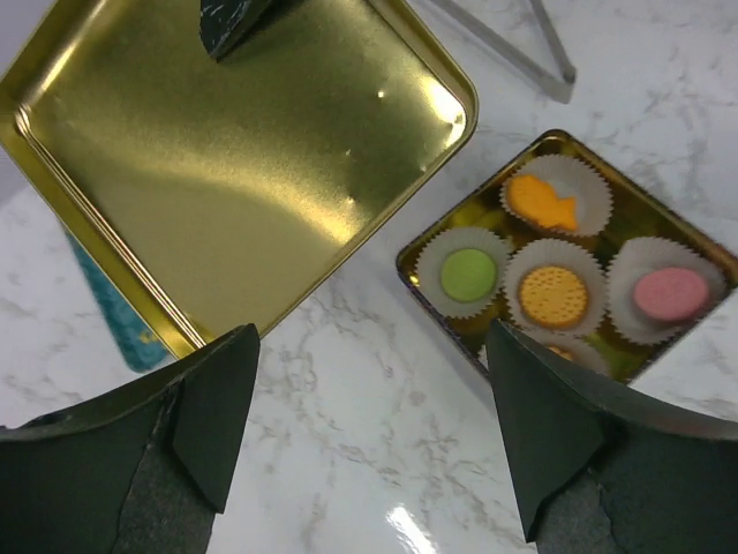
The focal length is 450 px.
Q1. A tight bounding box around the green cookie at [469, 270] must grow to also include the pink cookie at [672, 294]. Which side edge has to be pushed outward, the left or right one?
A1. right

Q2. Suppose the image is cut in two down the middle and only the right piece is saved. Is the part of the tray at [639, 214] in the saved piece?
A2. yes

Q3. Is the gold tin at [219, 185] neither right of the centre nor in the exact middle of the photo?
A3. yes

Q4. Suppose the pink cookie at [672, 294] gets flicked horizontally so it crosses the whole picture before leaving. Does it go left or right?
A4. left

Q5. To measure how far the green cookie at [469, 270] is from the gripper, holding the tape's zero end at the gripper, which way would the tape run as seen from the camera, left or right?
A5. right

